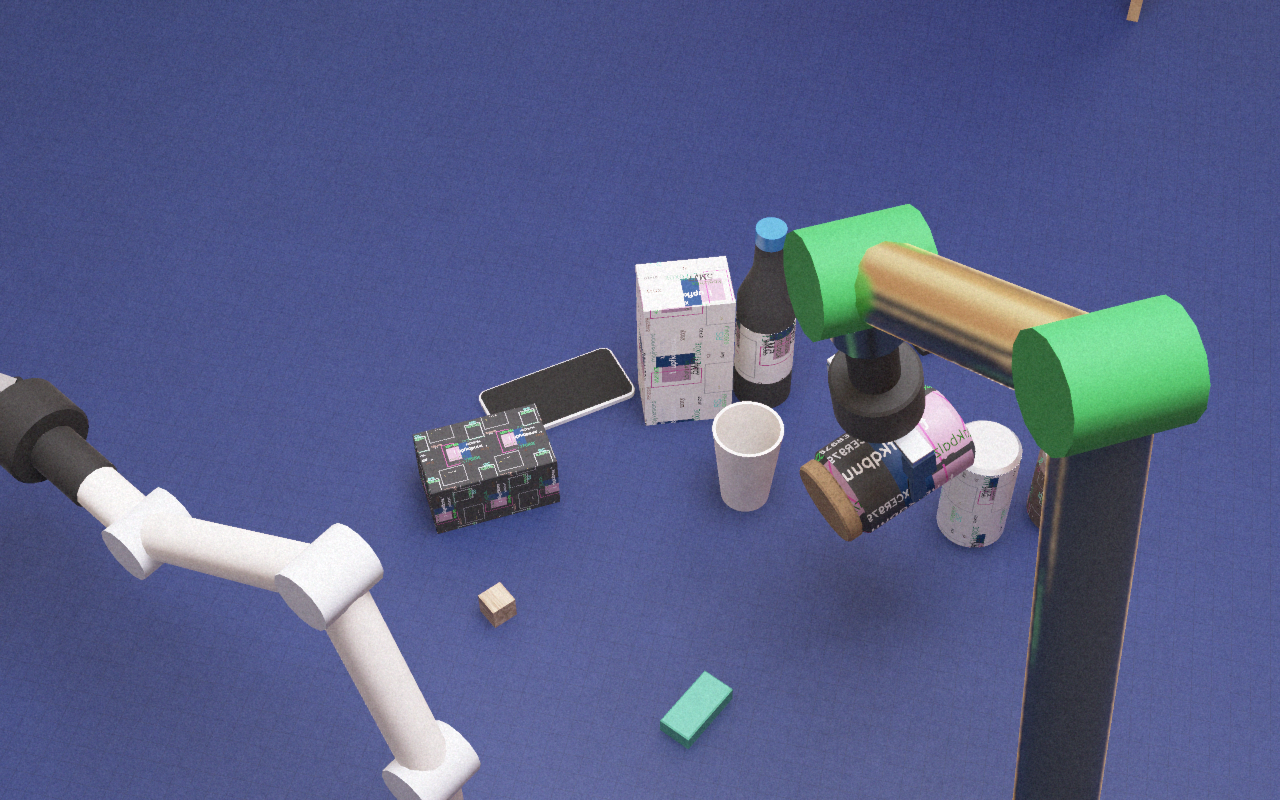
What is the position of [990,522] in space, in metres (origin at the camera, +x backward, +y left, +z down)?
(-1.673, -0.333, 0.116)

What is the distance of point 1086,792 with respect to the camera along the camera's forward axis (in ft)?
4.11

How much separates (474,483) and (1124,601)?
28.42 inches

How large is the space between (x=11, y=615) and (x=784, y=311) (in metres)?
0.79

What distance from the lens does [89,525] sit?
1.74 m

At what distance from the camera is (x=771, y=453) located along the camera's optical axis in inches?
65.58

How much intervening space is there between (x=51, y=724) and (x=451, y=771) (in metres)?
0.46

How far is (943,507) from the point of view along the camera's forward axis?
1.69 m

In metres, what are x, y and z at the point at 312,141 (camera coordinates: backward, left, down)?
(-2.101, 0.390, -0.308)

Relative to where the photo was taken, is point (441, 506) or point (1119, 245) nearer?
point (441, 506)

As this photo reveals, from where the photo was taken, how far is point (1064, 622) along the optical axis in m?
1.15

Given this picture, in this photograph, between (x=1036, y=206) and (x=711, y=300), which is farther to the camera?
(x=1036, y=206)

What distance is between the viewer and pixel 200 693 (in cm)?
161.4

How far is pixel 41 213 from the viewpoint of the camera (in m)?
2.03

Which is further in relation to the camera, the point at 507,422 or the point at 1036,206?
the point at 1036,206

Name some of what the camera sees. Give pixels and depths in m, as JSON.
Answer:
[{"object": "block", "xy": [696, 709], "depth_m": 1.575}, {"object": "phone", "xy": [564, 389], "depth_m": 1.834}]

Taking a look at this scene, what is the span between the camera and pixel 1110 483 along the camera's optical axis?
1.06 m

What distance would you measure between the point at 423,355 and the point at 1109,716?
0.90m
